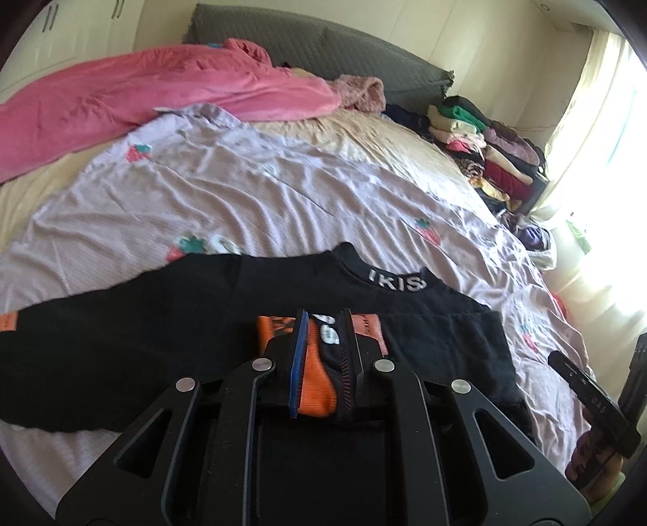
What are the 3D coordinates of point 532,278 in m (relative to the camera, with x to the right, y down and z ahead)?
(0.570, 0.055, 0.500)

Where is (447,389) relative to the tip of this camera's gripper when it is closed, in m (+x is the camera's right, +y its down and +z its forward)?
(0.038, 0.005, -0.069)

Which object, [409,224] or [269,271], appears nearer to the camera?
[269,271]

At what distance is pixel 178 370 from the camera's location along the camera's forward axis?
143 mm

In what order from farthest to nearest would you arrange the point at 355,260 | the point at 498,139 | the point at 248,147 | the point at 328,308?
1. the point at 498,139
2. the point at 248,147
3. the point at 355,260
4. the point at 328,308

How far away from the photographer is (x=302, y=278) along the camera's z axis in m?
0.25

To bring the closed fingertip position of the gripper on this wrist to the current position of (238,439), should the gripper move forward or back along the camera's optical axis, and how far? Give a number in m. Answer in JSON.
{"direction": "back", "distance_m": 0.087}

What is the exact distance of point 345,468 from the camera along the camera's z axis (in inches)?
5.50

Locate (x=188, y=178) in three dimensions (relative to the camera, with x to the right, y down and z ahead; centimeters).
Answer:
(-20.2, -11.9, 32.2)

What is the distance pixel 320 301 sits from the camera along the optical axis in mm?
243

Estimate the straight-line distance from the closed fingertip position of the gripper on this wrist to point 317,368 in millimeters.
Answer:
80

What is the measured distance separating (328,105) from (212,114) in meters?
0.55

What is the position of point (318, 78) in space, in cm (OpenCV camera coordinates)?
(-2.1, -82.0, 92.8)

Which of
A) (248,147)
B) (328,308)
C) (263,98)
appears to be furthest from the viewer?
(263,98)

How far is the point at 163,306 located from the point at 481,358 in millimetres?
358

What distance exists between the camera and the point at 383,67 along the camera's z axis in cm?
142.8

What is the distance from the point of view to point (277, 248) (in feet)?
0.93

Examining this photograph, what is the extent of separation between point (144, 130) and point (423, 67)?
78.42 inches

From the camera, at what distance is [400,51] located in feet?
4.60

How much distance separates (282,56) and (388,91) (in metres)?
0.83

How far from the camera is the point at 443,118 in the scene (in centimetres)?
144.0

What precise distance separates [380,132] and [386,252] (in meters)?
0.91

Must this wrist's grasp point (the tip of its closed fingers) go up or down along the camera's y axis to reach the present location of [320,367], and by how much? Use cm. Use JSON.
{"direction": "down", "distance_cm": 5.4}

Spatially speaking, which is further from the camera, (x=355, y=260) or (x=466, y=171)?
(x=466, y=171)

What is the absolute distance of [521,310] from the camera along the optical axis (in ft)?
1.22

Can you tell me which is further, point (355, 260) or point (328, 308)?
point (355, 260)

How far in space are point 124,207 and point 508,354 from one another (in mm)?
571
